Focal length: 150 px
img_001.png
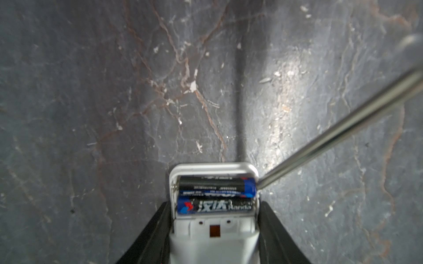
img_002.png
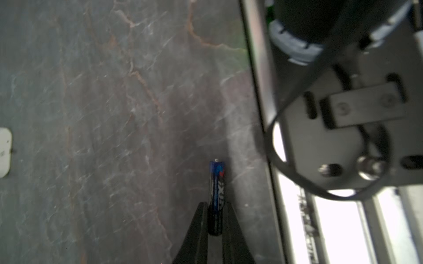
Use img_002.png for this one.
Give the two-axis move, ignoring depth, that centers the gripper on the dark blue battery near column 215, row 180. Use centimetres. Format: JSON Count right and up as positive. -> {"right_cm": 0.2, "up_cm": 1.2}
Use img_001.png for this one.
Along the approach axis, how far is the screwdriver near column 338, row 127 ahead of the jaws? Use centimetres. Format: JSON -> {"estimate_cm": 1.8}
